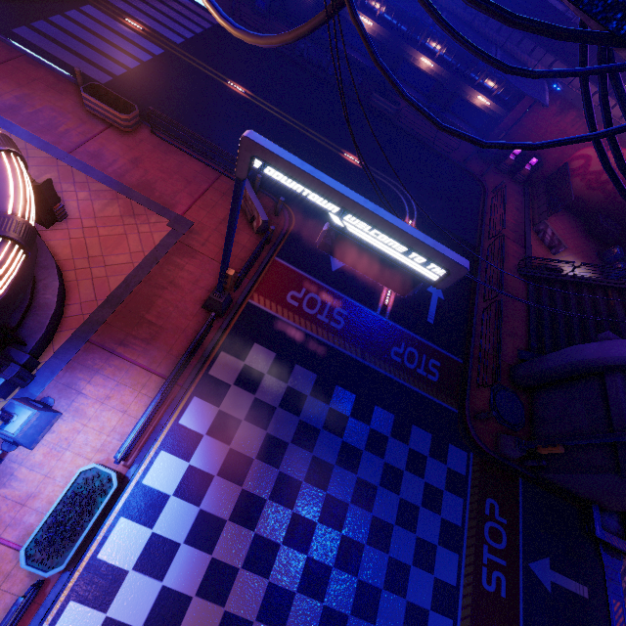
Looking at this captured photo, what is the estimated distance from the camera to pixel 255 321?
41.1 ft

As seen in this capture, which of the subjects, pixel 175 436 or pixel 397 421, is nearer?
pixel 175 436

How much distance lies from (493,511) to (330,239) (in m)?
12.9

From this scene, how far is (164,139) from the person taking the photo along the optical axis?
48.2 ft

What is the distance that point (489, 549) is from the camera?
1177 cm

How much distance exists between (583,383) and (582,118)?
65.6 feet

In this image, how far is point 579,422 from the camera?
1299 cm

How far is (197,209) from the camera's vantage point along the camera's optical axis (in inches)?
538

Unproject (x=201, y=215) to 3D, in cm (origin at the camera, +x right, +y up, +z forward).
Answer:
(-483, 424, 1362)

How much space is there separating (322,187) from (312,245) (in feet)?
29.9

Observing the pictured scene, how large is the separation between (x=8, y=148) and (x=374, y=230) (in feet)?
26.9

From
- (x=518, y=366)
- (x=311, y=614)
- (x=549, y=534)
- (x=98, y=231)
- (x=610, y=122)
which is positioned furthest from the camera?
(x=518, y=366)

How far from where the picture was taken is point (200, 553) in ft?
29.1

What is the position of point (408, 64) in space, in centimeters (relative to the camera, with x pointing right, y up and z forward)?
(723, 1888, 2373)

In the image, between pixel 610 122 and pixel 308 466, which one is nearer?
pixel 610 122

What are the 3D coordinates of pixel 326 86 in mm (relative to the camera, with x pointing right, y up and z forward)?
(940, 16119, 22281)

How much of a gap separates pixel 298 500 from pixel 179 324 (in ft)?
23.9

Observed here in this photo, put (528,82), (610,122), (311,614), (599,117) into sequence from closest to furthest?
1. (610,122)
2. (311,614)
3. (528,82)
4. (599,117)

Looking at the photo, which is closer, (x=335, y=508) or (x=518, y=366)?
(x=335, y=508)

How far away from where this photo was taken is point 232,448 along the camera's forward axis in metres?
10.3

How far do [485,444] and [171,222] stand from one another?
16298mm

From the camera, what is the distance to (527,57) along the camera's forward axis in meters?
20.6

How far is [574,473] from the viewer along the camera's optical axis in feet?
40.2
